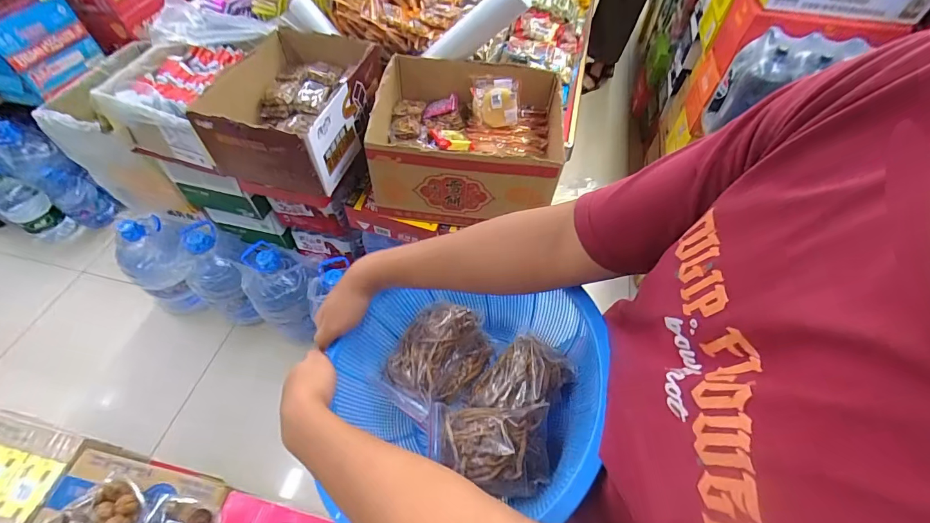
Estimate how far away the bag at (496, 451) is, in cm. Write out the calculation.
Opposite edges: (429, 451), (547, 451)
Actual size: about 13.7 cm
Size in pixels = 547 - 429 = 118 px
Focal length: about 400 px
Distance = focal length * actual size / size in pixels = 400 * 13.7 / 118 = 46.4 cm
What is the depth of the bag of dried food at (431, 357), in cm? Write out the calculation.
Opposite edges: (477, 313), (396, 404)
Actual size: about 16.1 cm
Size in pixels = sqrt((477 - 396)^2 + (404 - 313)^2) = 122 px
Distance = focal length * actual size / size in pixels = 400 * 16.1 / 122 = 52.8 cm
